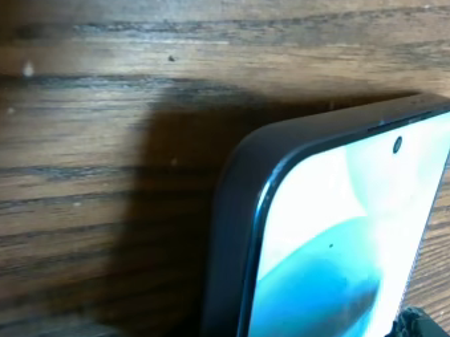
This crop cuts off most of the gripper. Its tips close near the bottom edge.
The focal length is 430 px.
Prompt: How would you describe where the phone is, relative to the fingers, on all three gripper axes? Answer in centimetres. Spell it out.
Response: right: one centimetre, up: four centimetres, back: one centimetre

